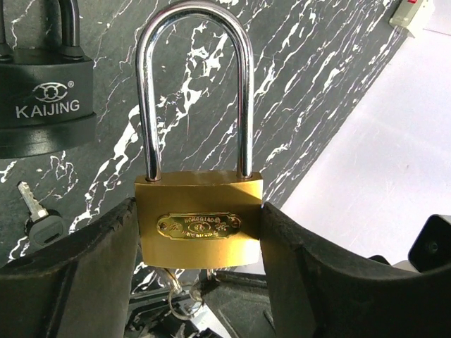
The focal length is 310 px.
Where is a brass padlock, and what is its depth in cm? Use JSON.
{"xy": [197, 205], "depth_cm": 13.7}
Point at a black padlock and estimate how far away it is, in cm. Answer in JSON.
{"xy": [36, 120], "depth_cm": 15.0}
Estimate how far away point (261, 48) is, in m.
0.298
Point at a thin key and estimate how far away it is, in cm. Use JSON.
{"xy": [38, 211], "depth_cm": 21.3}
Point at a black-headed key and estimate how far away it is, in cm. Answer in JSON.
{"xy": [46, 229], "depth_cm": 22.3}
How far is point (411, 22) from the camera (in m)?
0.508
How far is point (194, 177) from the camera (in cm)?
14.0
